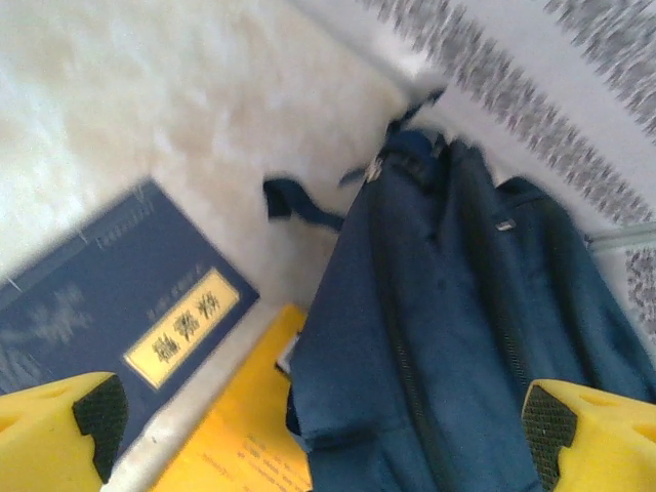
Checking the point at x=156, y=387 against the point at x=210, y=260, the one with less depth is the point at x=156, y=387.
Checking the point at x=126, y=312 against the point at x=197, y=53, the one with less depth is the point at x=126, y=312.
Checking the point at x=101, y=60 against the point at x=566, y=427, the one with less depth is the point at x=566, y=427.
